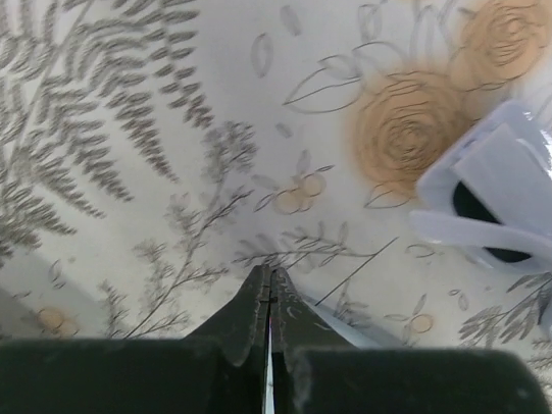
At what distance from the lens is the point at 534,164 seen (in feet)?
0.397

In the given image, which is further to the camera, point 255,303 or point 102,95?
point 102,95

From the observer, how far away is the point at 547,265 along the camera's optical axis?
0.129m

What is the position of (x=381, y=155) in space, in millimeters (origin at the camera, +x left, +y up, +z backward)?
(-36, 18, -139)

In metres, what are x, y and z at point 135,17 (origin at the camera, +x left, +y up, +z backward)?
(0.043, 0.058, -0.122)

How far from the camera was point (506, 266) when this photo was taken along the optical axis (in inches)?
6.10

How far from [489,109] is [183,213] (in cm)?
11.2

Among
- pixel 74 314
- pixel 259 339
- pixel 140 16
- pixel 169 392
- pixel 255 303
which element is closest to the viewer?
pixel 169 392

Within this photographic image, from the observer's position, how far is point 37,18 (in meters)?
0.122

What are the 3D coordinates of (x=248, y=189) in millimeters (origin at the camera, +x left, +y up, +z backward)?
(10, 6, -141)

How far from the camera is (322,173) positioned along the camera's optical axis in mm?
140

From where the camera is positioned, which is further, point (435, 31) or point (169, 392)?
point (435, 31)

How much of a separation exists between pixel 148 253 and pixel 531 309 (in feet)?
0.511

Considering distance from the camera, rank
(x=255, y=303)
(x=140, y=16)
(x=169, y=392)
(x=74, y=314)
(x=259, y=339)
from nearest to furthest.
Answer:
(x=169, y=392) < (x=259, y=339) < (x=255, y=303) < (x=140, y=16) < (x=74, y=314)

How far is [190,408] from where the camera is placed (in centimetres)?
3.0

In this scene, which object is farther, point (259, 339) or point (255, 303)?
point (255, 303)

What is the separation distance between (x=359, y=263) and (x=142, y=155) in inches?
3.48

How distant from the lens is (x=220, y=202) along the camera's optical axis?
14.2 centimetres

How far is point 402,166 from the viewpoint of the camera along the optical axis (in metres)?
0.140

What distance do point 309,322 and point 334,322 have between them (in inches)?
3.01

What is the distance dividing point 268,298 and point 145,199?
2.44 inches

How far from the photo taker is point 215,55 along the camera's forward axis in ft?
0.416

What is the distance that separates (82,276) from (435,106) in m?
0.142
